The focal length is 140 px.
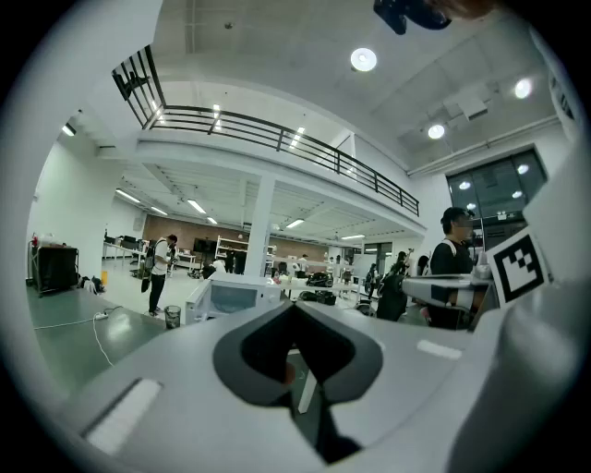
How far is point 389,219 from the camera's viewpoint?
2.873 meters

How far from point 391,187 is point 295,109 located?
150.85 inches

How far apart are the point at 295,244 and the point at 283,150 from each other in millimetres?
4535

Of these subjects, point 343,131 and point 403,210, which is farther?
point 343,131

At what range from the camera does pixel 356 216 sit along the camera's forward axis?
3.740m

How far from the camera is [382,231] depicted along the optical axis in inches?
193.45

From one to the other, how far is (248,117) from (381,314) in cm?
345.4

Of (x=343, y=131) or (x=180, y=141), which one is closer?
(x=180, y=141)

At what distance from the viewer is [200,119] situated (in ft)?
5.844

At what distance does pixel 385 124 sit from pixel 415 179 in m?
2.445

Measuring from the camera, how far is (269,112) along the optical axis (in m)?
3.709

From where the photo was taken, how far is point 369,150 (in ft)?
11.067

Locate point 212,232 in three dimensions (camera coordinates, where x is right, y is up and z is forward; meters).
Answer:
(-3.533, 0.186, 5.598)

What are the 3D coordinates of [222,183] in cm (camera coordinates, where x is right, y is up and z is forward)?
(-154.6, 115.1, 271.3)

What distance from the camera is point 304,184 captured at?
212.5 cm

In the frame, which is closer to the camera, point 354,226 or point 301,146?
point 301,146

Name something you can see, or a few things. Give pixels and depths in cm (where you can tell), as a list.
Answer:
- white cable (95, 333)
- small waste bin (174, 317): 126.3 cm
- white pillar (259, 236): 182.7 cm
- white microwave (233, 296): 79.0 cm
- backpack (150, 257)

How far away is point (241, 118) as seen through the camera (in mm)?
2017
